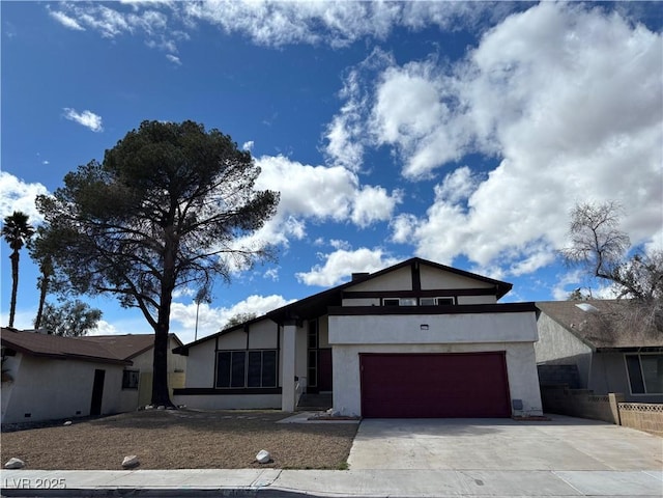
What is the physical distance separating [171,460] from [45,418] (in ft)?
43.7

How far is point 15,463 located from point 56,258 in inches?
439

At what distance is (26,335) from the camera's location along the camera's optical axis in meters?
20.6

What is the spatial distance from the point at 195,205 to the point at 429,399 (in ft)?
40.4

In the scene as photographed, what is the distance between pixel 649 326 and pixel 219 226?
17040 millimetres

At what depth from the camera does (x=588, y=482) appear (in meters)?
7.51

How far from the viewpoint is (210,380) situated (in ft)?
73.4

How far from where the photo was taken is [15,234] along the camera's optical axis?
3195cm

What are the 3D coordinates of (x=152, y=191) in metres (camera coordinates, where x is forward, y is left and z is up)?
(19.66, 7.28, 2.34)

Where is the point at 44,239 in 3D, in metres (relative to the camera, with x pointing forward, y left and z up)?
(18.41, 10.96, 0.38)

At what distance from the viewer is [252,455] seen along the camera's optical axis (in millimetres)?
9328

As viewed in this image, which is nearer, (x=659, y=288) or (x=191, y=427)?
(x=191, y=427)

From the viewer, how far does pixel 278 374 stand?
21.8 meters

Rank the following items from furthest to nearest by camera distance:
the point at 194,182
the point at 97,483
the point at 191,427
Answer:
the point at 194,182
the point at 191,427
the point at 97,483

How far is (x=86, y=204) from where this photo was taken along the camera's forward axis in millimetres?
18250

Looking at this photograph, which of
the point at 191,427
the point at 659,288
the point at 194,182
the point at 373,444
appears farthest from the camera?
the point at 194,182

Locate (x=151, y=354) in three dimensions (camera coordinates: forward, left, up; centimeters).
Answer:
(2853, 1062, -621)

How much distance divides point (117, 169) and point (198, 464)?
47.6 feet

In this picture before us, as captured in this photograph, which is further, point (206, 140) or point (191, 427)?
point (206, 140)

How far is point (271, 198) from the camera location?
2147cm

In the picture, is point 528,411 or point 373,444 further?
point 528,411

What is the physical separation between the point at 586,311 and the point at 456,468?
14989 mm

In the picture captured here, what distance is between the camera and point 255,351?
22.3m
